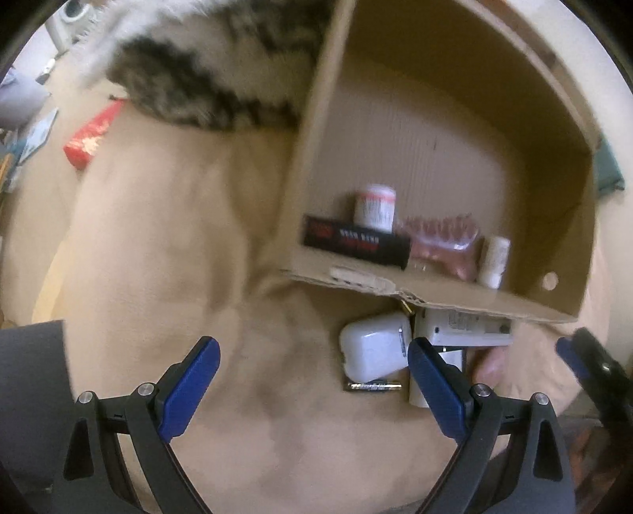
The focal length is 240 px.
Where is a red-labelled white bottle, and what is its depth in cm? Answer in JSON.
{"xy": [374, 208], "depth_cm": 14.5}
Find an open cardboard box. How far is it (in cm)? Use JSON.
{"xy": [435, 131], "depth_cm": 16.6}
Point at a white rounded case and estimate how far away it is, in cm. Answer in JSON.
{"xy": [374, 344], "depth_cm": 14.5}
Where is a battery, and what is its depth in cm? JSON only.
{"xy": [374, 386], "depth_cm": 15.2}
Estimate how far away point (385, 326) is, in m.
0.150
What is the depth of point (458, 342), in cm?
14.5
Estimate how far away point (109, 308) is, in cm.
12.2
